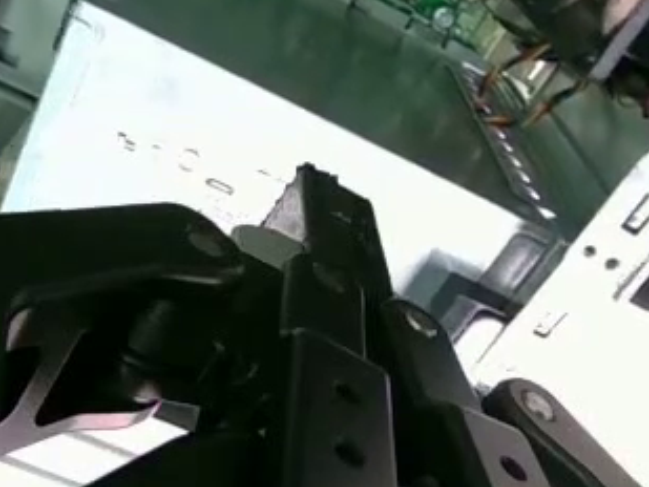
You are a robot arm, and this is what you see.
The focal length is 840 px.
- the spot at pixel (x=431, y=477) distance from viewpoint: 10.1 centimeters
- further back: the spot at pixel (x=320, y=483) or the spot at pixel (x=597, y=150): The spot at pixel (x=597, y=150)
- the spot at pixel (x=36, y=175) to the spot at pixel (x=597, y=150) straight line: 16.6 centimeters
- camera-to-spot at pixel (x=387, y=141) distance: 22.6 centimeters
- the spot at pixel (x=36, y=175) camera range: 21.9 centimeters
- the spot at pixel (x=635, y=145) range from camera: 24.2 centimeters
